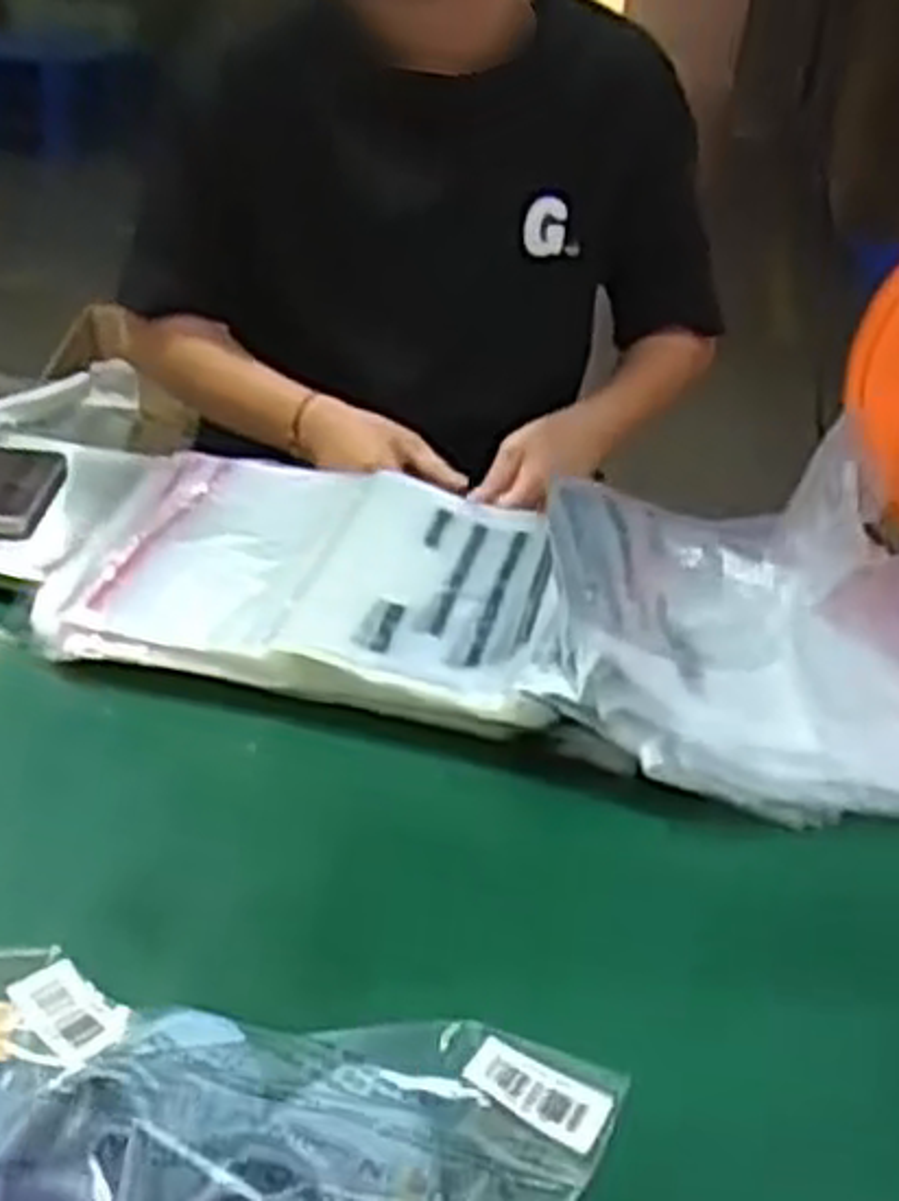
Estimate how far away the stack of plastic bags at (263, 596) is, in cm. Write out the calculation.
Endpoints: (29, 620), (555, 714)
Physical span ≈ 36.2 cm
Span in the image = √((555 - 29)² + (714 - 620)²) = 534 px
Focal length ≈ 1460 px
Distance from the camera = focal length × physical span / span in the image = 1460 × 36.2 / 534 = 99.0 cm
